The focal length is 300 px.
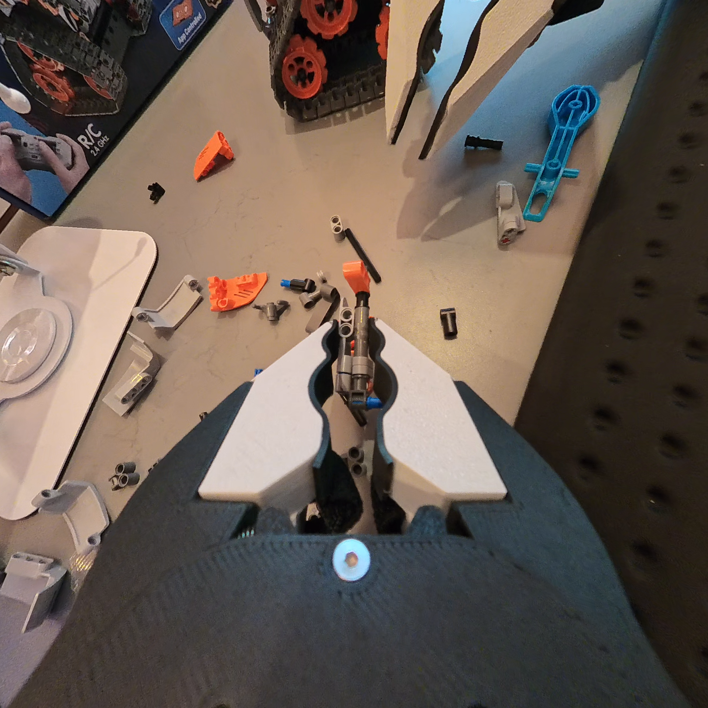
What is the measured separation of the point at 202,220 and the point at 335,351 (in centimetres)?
19.9

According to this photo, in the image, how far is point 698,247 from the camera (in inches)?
5.31

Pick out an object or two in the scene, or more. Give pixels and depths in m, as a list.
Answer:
- small grey rod assembly (360, 345): 0.135 m
- orange connector (356, 277): 0.130 m
- grey table (249, 214): 0.235 m
- printed box (57, 95): 0.259 m
- white base plate (76, 306): 0.244 m
- dark dotted mat (631, 382): 0.126 m

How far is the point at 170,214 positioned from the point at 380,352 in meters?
0.25

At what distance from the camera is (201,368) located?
203mm

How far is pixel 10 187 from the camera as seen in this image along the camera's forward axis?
0.851 ft

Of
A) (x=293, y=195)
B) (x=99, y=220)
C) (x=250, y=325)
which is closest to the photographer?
(x=250, y=325)

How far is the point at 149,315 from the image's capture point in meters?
0.21

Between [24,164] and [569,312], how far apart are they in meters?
0.44

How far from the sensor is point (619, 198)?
0.15 metres

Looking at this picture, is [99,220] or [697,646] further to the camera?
[99,220]

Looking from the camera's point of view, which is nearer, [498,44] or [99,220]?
[498,44]

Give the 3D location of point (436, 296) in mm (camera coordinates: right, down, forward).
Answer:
(50, -35, 180)

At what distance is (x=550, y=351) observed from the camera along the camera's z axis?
0.14 metres

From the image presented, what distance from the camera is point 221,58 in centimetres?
30.8

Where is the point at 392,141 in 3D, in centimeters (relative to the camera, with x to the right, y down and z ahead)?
(1.9, -10.8, 15.1)

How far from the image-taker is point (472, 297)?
17.4 cm
